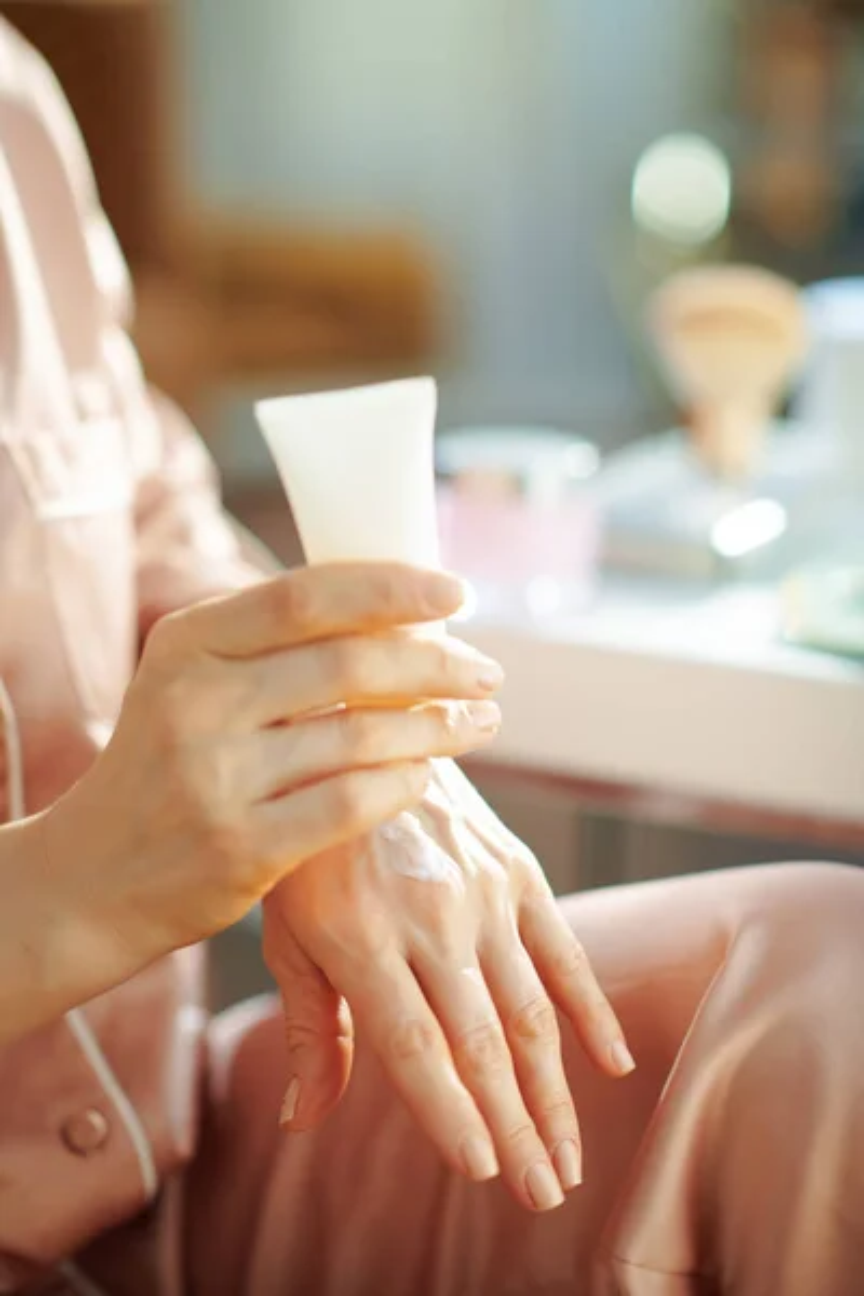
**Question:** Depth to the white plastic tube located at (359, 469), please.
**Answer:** 31.8 in

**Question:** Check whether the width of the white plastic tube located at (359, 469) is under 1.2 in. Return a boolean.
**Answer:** False

